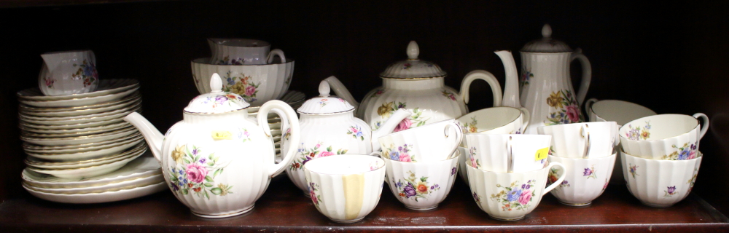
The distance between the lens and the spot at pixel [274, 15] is 108.1 centimeters.
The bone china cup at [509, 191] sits 82.8 centimeters from the camera.
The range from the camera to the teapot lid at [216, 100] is 86.4 centimeters.
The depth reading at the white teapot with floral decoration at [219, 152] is 84.3 centimeters.
